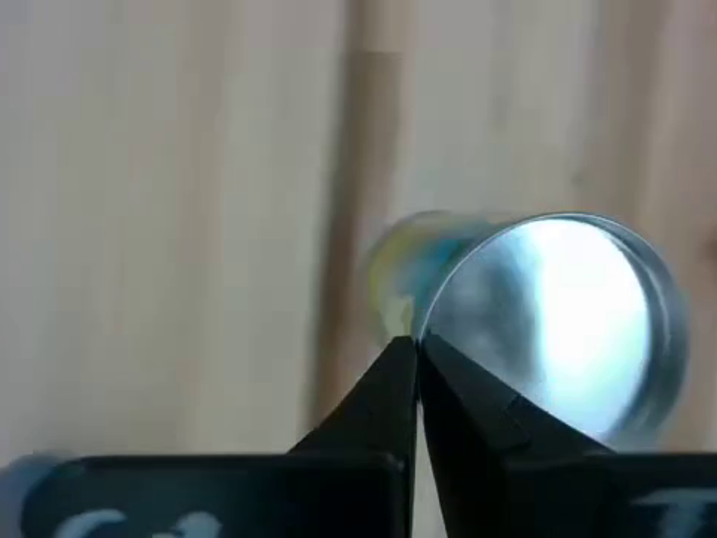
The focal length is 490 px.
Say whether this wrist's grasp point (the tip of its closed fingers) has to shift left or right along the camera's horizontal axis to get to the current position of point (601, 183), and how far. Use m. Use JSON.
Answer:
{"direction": "right", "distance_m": 0.114}

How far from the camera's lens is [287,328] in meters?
0.234

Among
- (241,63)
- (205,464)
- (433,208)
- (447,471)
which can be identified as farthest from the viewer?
(433,208)

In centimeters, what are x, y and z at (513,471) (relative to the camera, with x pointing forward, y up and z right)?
(5.3, -2.3, 1.7)

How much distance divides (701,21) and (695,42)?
0.011 metres

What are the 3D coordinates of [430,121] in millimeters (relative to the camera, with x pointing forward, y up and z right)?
(263, 80, 40)

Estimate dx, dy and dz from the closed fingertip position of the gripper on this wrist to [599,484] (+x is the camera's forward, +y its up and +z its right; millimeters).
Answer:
(-72, 3, 6)

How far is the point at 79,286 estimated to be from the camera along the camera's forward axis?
9.82 inches

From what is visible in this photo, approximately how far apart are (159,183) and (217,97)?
0.166ft

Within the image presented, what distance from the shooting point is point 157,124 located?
0.241 metres

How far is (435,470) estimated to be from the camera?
0.090 m

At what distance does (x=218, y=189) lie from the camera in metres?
0.237

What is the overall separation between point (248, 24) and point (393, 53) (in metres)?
0.079

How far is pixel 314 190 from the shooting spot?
9.10 inches

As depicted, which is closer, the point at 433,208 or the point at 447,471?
the point at 447,471

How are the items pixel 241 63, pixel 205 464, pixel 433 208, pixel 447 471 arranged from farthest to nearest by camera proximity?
pixel 433 208 → pixel 241 63 → pixel 447 471 → pixel 205 464

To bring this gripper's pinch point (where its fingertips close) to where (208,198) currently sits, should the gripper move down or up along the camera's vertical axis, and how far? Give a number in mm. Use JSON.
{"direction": "up", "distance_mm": 55}

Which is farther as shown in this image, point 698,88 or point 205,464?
point 698,88

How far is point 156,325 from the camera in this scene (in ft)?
0.799

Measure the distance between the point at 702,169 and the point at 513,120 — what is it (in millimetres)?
99

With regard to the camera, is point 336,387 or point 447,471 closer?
point 447,471

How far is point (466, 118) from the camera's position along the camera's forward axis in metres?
0.260

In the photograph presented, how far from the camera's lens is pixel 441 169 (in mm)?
262

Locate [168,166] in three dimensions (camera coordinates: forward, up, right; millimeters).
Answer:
(240, 50, -94)

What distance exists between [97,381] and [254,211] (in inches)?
4.74

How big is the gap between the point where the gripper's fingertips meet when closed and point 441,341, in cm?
1.1

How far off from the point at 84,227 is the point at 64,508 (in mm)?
245
